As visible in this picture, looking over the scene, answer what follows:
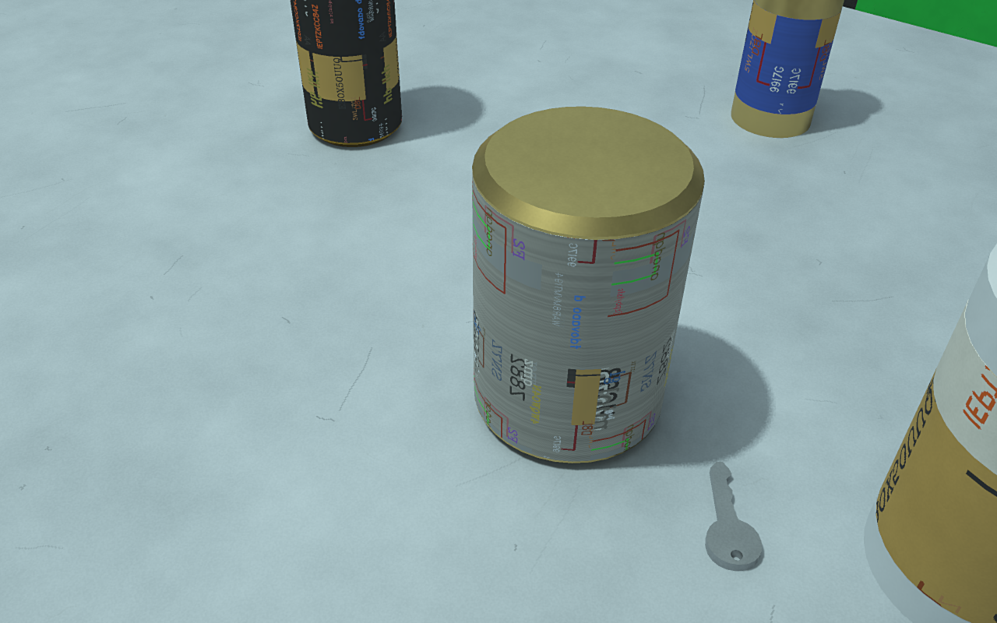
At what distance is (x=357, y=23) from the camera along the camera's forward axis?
1.480 ft

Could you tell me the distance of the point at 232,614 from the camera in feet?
0.94

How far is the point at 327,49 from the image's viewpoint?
1.504ft

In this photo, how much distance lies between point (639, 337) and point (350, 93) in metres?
0.25

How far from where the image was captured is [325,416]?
0.35 meters

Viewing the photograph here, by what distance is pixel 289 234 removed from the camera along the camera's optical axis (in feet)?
1.44

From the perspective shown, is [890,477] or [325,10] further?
[325,10]

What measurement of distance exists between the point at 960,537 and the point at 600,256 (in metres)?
0.13

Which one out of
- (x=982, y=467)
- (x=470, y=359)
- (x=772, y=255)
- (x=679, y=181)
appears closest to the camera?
(x=982, y=467)

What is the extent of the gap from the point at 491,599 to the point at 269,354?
0.15 metres

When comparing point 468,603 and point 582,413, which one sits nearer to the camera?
point 468,603

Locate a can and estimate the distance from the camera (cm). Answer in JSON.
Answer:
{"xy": [579, 277], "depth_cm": 27.3}

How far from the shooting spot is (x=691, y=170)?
282 mm

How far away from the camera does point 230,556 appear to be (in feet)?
0.99

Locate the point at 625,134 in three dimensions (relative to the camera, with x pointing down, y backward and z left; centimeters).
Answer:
(-5.8, -29.8, -4.2)

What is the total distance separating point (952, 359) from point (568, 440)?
127mm

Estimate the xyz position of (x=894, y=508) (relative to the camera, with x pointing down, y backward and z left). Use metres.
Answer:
(0.062, -0.284, -0.124)

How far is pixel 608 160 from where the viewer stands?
0.938ft
